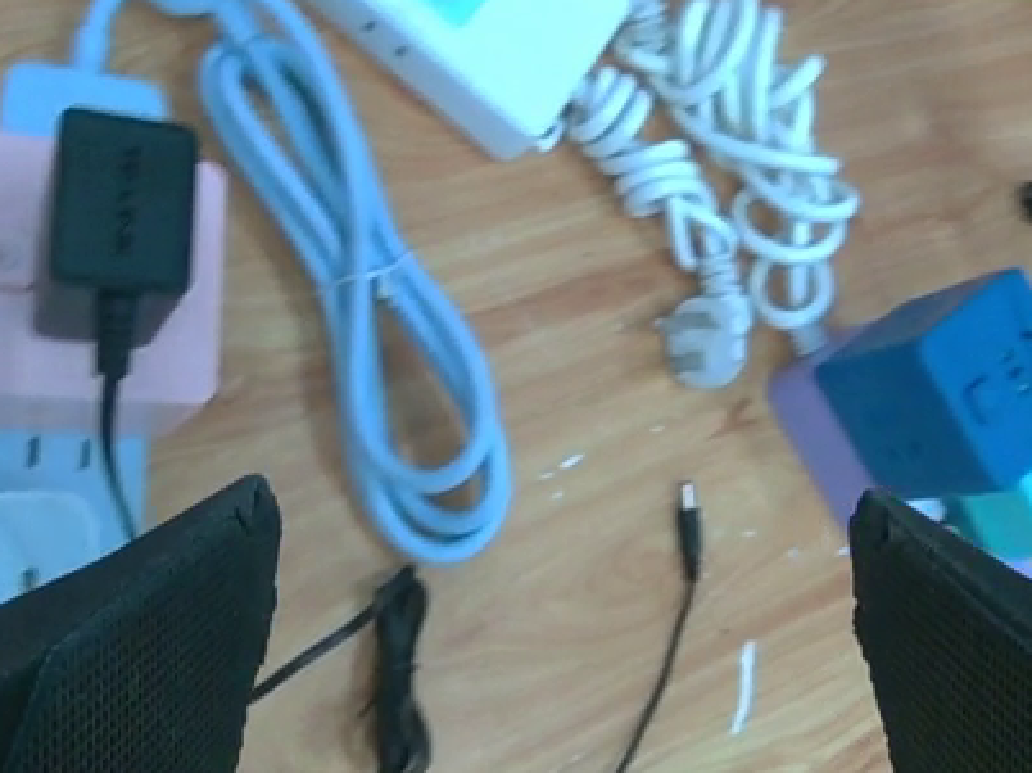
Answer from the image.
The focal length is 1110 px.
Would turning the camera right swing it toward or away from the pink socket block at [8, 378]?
away from
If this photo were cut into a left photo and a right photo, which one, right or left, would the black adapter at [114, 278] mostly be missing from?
right
